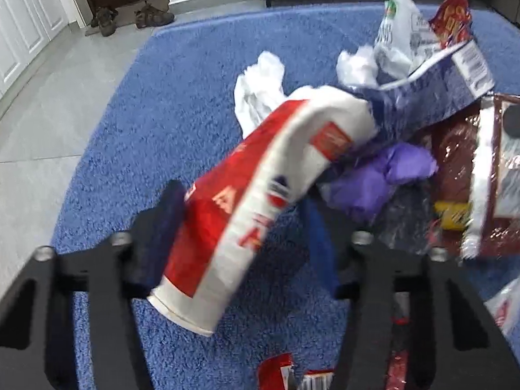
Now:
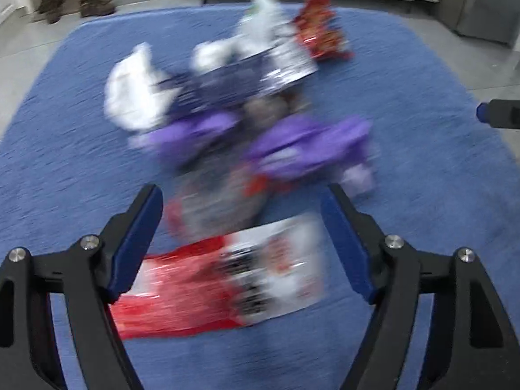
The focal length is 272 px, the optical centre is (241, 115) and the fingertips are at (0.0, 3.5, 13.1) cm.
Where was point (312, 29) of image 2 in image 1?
[449, 33]
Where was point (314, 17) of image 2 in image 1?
[450, 20]
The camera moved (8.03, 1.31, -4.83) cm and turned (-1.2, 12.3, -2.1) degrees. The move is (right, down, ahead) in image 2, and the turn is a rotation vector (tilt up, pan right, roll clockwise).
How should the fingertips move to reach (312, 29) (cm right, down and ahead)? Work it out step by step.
Match in image 1: (449, 33)
Lens distortion: too large to triangulate
Depth by eye: about 30.9 cm
Right of the camera: about 8.5 cm
Down from the camera: about -10.3 cm
From the fingertips = (right, down, depth) - fingertips = (8.5, -10.3, 30.9) - (0.0, 3.5, 13.1) = (8.5, -13.8, 17.8) cm
Is that point where the fingertips would close? no
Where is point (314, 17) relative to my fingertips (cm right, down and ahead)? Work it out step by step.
Match in image 1: (450, 20)
Lens distortion: too large to triangulate
Depth by eye: about 31.1 cm
Right of the camera: about 8.9 cm
Down from the camera: about -11.9 cm
From the fingertips = (right, down, depth) - fingertips = (8.9, -11.9, 31.1) - (0.0, 3.5, 13.1) = (8.9, -15.4, 18.0) cm
Is that point where the fingertips would close? no
